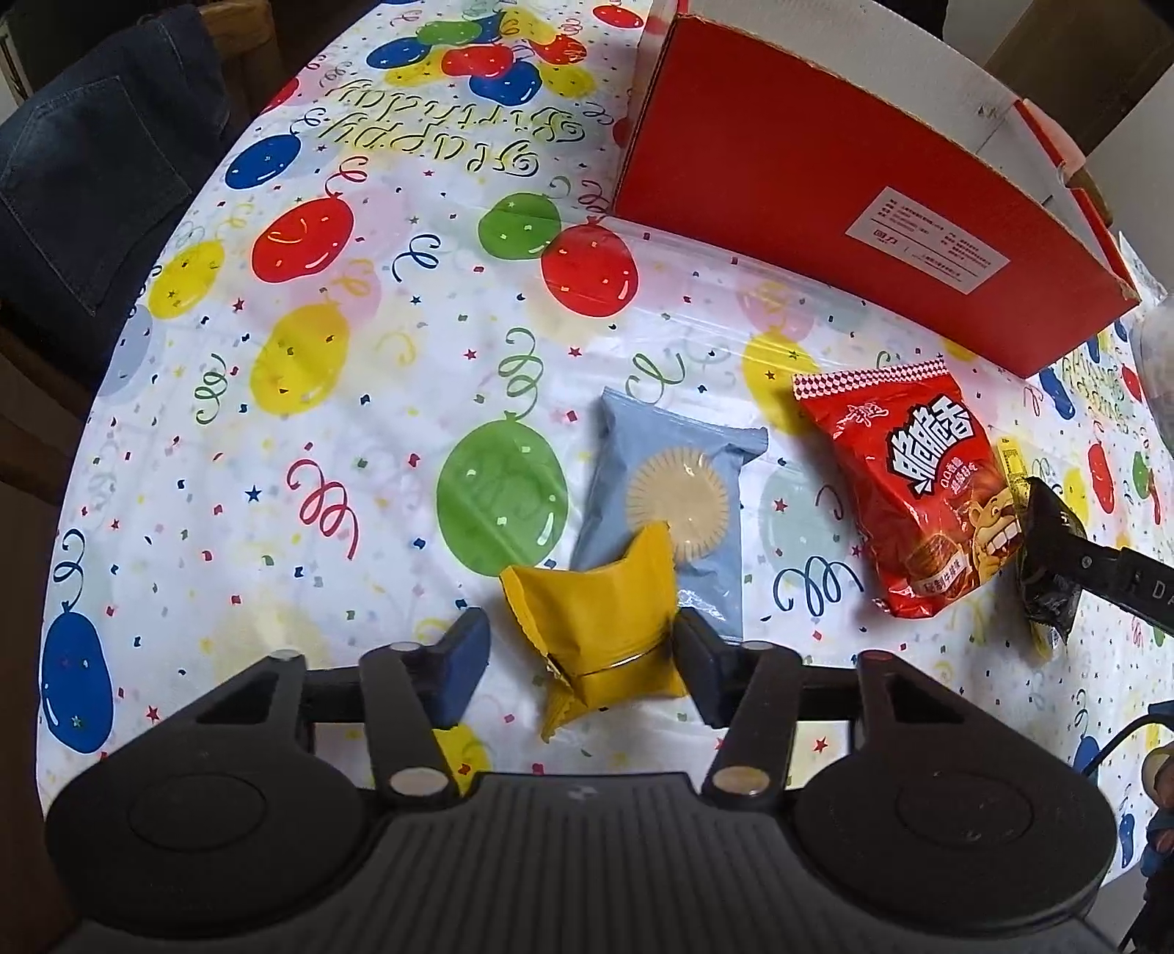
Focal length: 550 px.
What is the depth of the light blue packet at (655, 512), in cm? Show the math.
Physical span: about 5.4 cm
Opposite edges: (587, 499), (740, 528)
Span in the image = sqrt((740 - 587)^2 + (528 - 499)^2) = 156 px
Depth = focal length * physical span / span in the image = 550 * 5.4 / 156 = 19.0 cm
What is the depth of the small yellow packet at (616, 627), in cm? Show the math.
Physical span: about 4.1 cm
Opposite edges: (536, 648), (675, 612)
Span in the image = sqrt((675 - 536)^2 + (648 - 612)^2) = 144 px
Depth = focal length * physical span / span in the image = 550 * 4.1 / 144 = 15.7 cm
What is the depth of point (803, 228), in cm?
21.1
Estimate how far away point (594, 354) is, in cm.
20.6
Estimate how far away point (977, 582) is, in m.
0.179
